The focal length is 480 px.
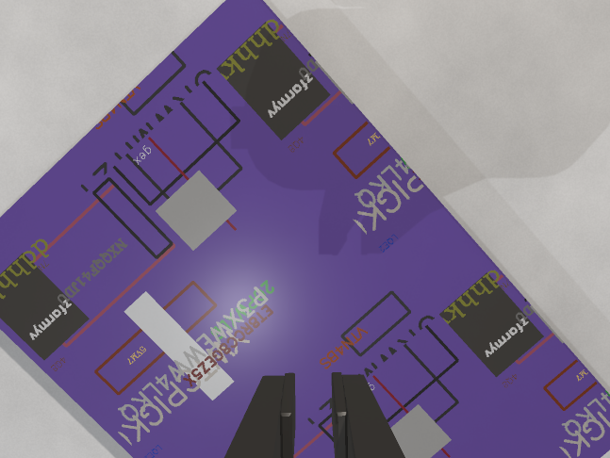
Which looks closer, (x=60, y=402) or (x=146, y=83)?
(x=146, y=83)

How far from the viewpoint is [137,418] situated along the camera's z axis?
200 millimetres

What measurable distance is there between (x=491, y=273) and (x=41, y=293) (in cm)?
18.2

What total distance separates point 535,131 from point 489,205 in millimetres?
36

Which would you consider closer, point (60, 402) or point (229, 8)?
point (229, 8)

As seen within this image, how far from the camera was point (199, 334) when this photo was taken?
0.195 meters

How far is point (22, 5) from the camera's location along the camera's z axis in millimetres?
191

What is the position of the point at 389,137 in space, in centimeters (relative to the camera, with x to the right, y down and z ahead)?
(3.5, -3.8, 19.6)

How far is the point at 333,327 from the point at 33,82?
0.157 m

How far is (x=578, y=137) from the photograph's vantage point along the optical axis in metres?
0.196

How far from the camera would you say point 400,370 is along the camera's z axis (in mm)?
197

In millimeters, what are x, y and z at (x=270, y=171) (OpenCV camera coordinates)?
(-14, -23, 188)

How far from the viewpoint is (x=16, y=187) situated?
0.654ft

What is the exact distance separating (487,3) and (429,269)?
11.0cm

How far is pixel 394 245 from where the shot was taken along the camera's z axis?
0.191 meters

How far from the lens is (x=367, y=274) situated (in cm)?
19.2
